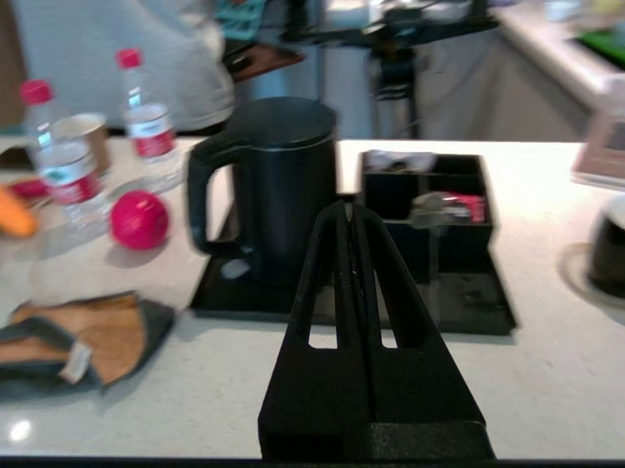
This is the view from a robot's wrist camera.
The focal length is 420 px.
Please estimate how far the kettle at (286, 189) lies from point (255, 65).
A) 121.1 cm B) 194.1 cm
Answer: A
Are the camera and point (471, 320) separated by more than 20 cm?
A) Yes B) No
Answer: A
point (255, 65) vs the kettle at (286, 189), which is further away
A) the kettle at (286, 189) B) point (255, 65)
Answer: B
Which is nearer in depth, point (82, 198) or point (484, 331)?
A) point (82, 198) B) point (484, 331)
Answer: B
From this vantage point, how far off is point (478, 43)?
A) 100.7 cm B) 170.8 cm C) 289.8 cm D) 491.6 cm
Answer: B
